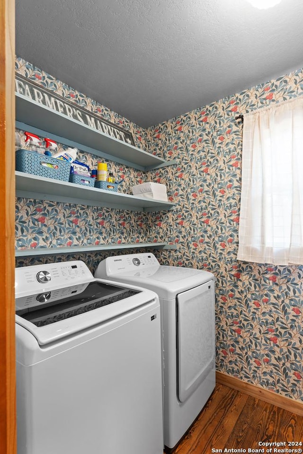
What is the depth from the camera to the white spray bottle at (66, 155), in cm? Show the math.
Opposite edges: (54, 154), (75, 160)
Physical span across the view: about 15.6 cm
Span in pixels = sqrt((75 - 54)^2 + (160 - 154)^2) = 22 px
Focal length: about 240 px
Depth = focal length * physical span / span in pixels = 240 * 15.6 / 22 = 170.2 cm
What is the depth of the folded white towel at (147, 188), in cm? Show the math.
Opposite edges: (131, 188), (166, 187)
Physical span across the view: about 34.3 cm
Span in pixels = sqrt((166 - 131)^2 + (188 - 187)^2) = 35 px
Depth = focal length * physical span / span in pixels = 240 * 34.3 / 35 = 235.2 cm
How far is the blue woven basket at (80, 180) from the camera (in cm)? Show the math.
Opposite edges: (69, 178), (94, 182)
Physical span across the view: about 18.4 cm
Span in pixels = sqrt((94 - 69)^2 + (182 - 178)^2) = 25 px
Depth = focal length * physical span / span in pixels = 240 * 18.4 / 25 = 176.6 cm
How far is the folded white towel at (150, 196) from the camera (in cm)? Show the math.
Opposite edges: (133, 195), (167, 196)
Physical span across the view: about 33.5 cm
Span in pixels = sqrt((167 - 133)^2 + (196 - 195)^2) = 34 px
Depth = focal length * physical span / span in pixels = 240 * 33.5 / 34 = 236.5 cm
